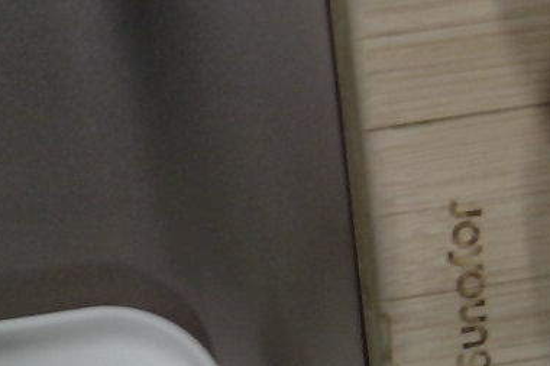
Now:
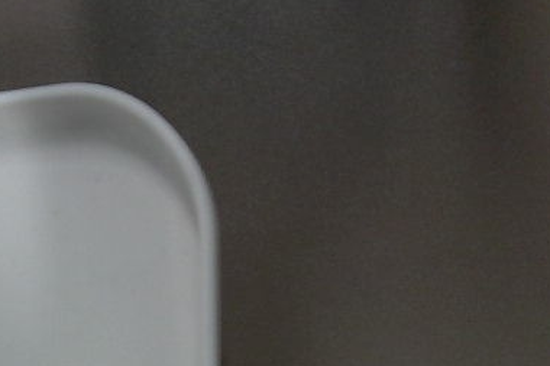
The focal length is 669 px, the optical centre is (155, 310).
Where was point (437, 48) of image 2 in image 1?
[111, 170]
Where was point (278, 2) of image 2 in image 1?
out of view
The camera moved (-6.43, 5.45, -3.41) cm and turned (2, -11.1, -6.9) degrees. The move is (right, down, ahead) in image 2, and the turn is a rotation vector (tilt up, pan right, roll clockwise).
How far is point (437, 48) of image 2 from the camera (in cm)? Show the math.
Same point in image 1: (111, 170)
Lens distortion: small
With the camera's turn undone = (111, 170) rotated by (-2, 11.1, 6.9) degrees = (257, 197)
Shift in x = 257 - 437 = -180 px
Pixels from centre = 257 - 155 = 102 px
Depth = (focal length * move right - pixels from centre * move ahead) / shift = (669 * (-6.43) - 102 * (-3.41)) / (-180) = (-4301.67 - (-347.82)) / (-180) = -3953.85 / (-180) = 22.0 cm
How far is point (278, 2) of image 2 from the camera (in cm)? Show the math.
Same point in image 1: out of view, so can't triangulate
Depth ~ 22.4 cm
